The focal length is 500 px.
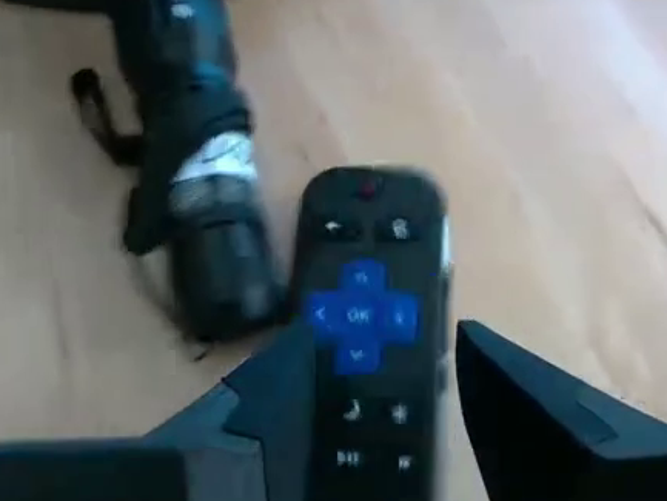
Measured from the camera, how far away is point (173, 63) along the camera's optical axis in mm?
141

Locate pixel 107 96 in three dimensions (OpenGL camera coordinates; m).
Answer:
(-0.075, 0.051, -0.168)

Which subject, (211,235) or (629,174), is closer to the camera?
(211,235)

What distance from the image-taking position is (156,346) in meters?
0.15

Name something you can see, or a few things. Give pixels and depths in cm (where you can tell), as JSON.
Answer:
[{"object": "black flashlight", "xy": [196, 211], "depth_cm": 13.2}, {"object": "remote", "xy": [358, 366]}]

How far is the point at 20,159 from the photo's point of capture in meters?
0.16

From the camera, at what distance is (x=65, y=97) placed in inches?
6.64

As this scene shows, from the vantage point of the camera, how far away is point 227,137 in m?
0.14

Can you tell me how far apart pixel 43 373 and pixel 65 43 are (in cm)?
11.0

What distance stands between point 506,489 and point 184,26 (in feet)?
0.46

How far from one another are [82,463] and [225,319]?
93mm

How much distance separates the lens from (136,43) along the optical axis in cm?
14.6

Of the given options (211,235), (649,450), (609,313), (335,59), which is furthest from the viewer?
(335,59)

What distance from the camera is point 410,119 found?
0.18m

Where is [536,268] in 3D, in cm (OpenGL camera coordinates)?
(6.6, -0.6, -16.0)

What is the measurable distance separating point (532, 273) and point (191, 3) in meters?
0.13

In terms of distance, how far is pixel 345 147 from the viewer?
0.554ft
